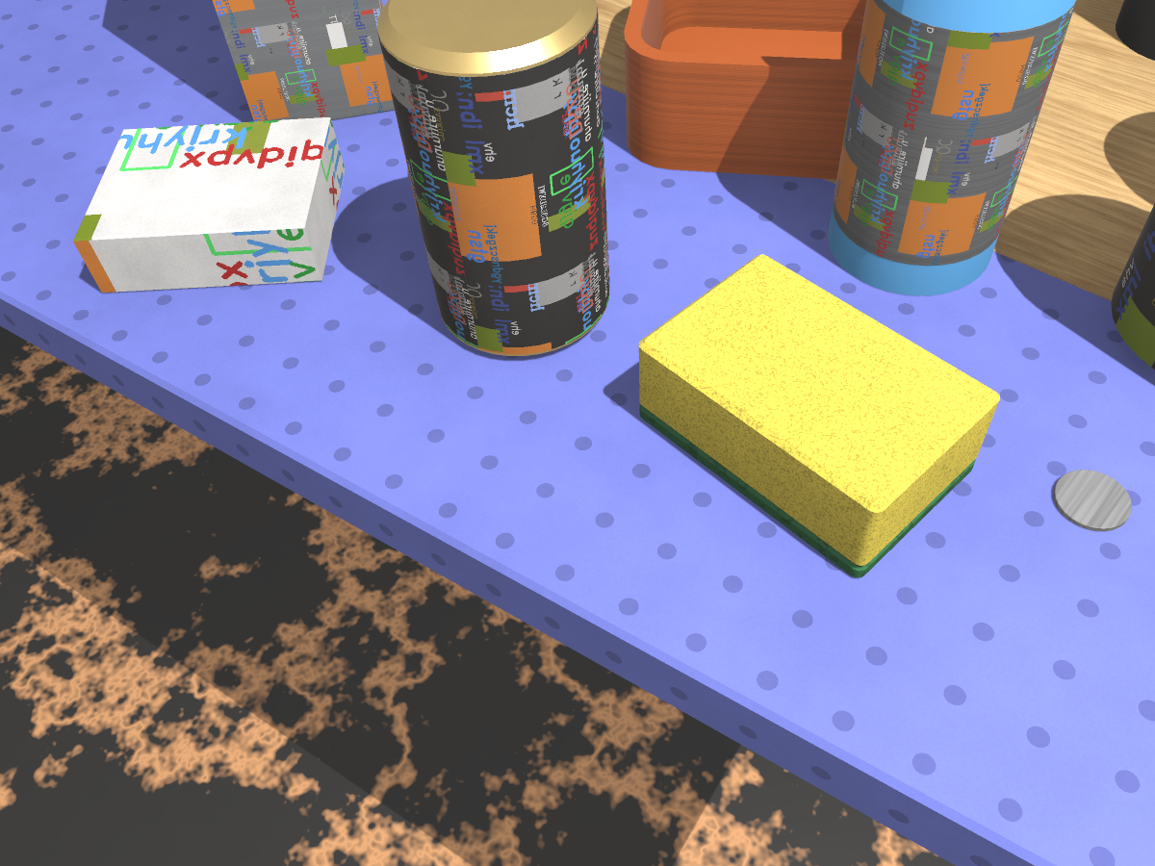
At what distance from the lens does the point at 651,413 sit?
35.1cm

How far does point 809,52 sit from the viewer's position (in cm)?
49.2

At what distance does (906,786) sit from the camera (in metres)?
0.272

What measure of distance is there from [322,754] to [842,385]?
0.796 meters

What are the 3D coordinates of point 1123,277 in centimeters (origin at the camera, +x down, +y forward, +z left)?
(-5.5, 36.0, -19.2)

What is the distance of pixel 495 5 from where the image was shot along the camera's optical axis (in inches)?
11.87

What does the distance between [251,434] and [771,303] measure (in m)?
0.187

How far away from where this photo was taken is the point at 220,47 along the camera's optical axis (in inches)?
20.98

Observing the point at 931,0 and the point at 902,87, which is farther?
the point at 902,87

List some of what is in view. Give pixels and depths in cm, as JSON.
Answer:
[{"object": "can", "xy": [504, 164], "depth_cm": 31.0}, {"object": "box", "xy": [215, 206], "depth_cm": 40.1}]

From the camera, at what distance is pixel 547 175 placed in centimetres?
31.7

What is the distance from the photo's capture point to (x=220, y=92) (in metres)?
0.505

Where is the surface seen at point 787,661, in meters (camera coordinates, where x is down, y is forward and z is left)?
(0.066, 0.296, -0.061)

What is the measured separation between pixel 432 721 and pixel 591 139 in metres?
0.769

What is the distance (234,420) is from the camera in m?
0.368

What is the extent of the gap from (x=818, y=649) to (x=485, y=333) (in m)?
0.159

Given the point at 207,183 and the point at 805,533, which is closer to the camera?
the point at 805,533
